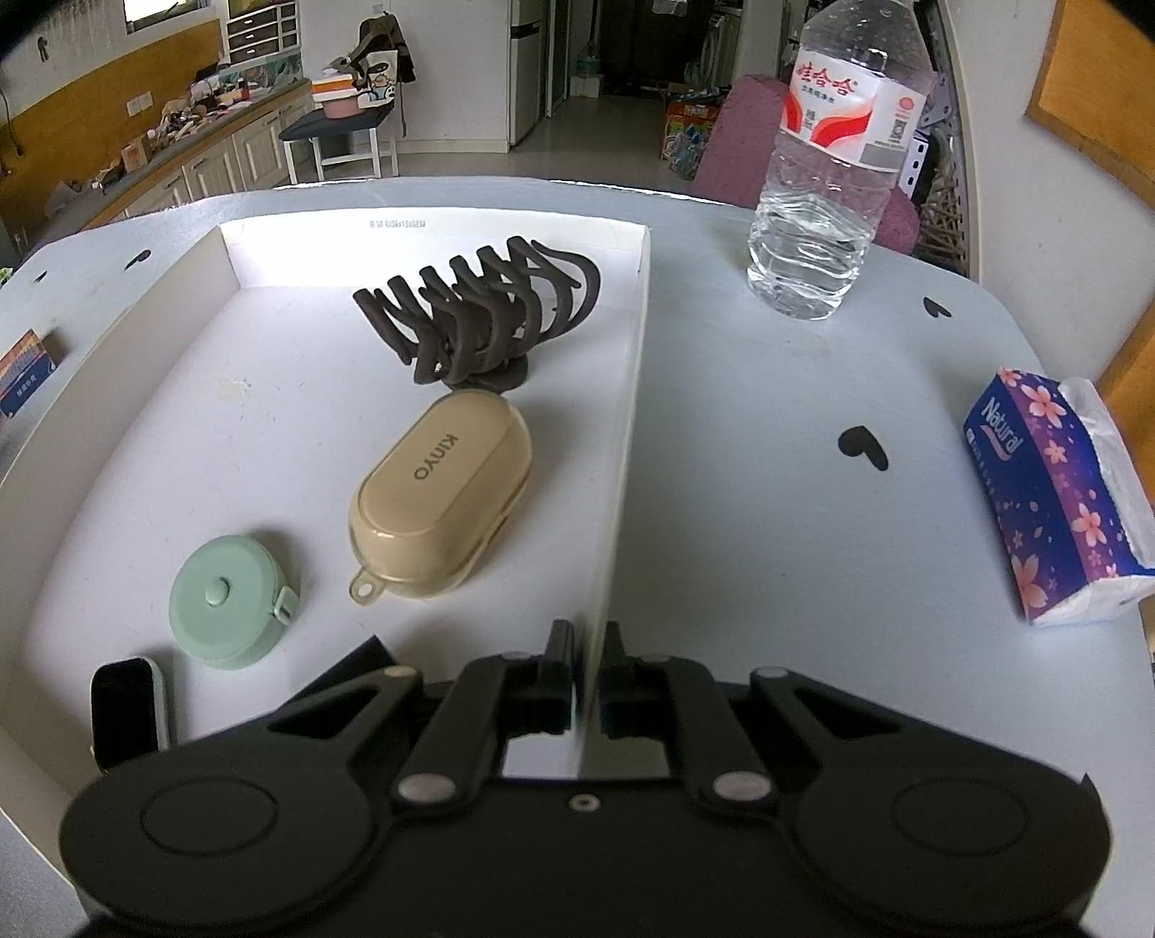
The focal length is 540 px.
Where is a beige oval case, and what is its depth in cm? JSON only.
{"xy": [431, 506], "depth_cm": 15.2}
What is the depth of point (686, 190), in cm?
209.3
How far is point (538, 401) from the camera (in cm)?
23.0
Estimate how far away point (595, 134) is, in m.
2.50
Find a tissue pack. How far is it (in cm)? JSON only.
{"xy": [1040, 477], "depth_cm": 17.4}
